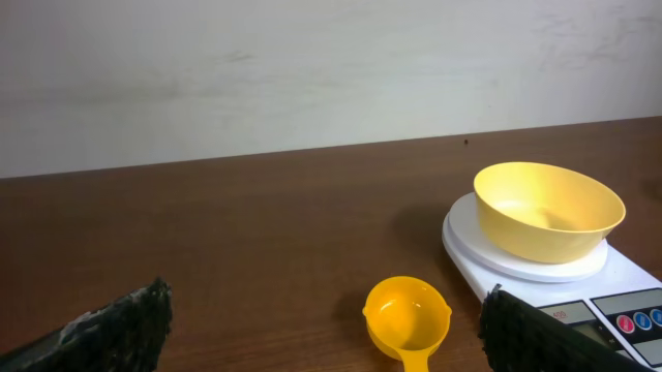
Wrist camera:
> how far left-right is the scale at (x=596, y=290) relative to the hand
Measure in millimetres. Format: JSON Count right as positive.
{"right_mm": 226}
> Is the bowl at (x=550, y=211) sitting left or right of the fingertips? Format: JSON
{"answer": "right"}
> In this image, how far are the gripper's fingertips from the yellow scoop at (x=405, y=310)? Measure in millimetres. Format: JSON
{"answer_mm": 208}
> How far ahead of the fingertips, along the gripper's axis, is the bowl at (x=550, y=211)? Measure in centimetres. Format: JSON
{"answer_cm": 23.2}
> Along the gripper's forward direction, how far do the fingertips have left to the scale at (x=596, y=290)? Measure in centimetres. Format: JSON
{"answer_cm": 14.4}
